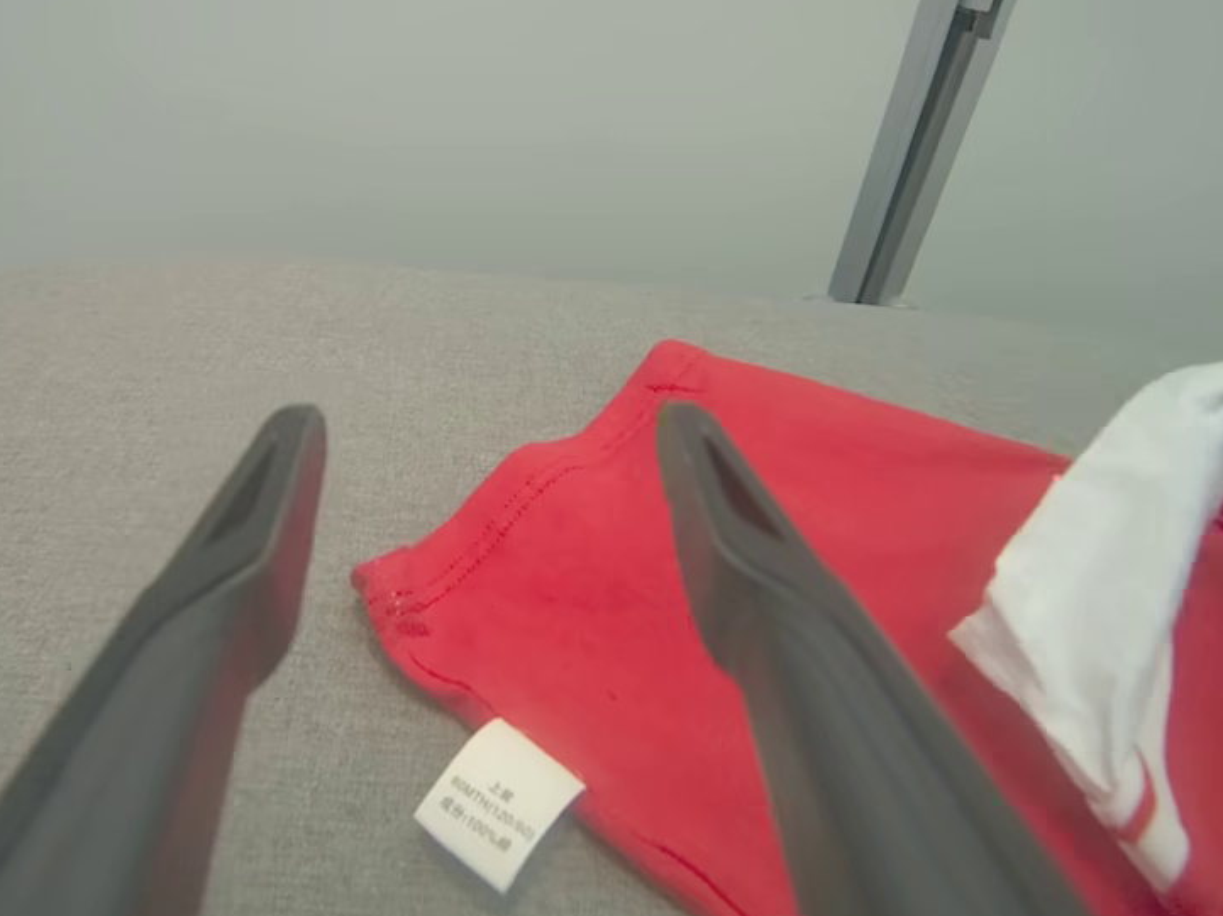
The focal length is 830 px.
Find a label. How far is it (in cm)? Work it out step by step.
Position in the image: (497, 803)
Endpoints: (455, 857), (540, 749)
Apparent size = √((540 - 455)² + (857 - 749)²) = 137 px
Actual size ≈ 2.8 cm
Distance from the camera = focal length × actual size / apparent size = 830 × 2.8 / 137 = 17.0 cm
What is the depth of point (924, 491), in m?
0.274
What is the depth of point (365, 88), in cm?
66.5
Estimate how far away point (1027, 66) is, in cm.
63.8
